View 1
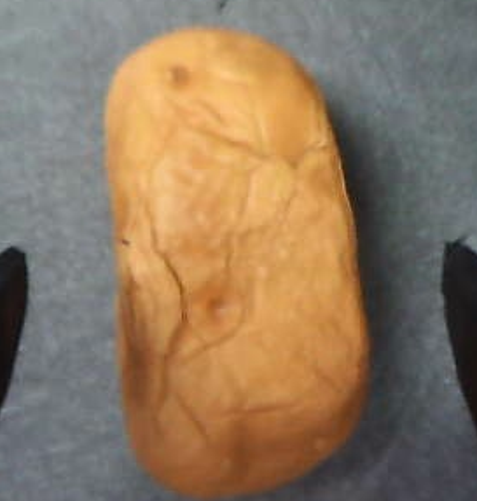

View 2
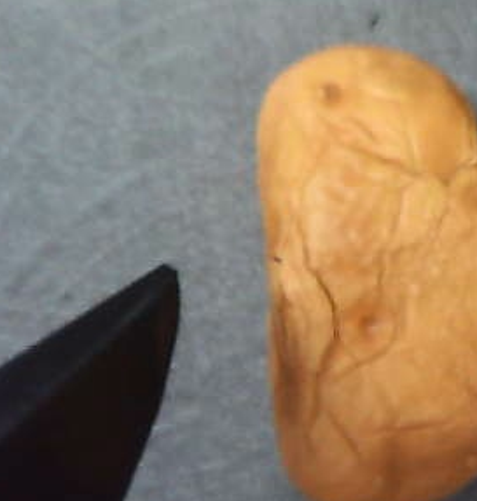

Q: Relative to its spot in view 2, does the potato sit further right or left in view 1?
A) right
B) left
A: B) left
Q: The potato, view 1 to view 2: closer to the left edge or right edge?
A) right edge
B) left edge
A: A) right edge
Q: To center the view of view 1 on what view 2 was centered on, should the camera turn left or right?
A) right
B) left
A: B) left
